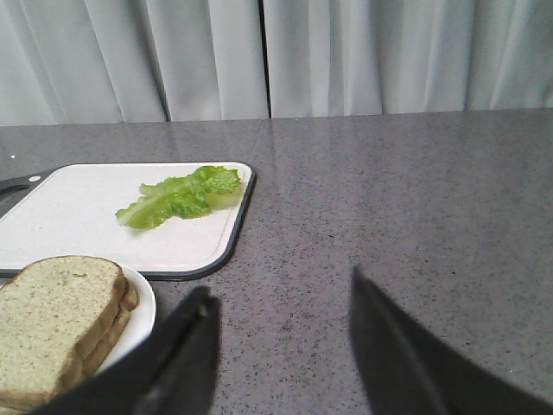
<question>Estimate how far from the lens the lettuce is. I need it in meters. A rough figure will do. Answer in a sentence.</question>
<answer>In camera coordinates, the lettuce has a depth of 0.52 metres.</answer>
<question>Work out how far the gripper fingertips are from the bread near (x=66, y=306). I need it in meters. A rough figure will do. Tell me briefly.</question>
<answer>The bread near (x=66, y=306) sits 0.30 metres from the gripper's fingertips.</answer>
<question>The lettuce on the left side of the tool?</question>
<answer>yep</answer>
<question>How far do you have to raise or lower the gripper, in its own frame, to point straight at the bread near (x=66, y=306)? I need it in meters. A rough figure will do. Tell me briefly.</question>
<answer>The gripper should go 0.13 metres down.</answer>
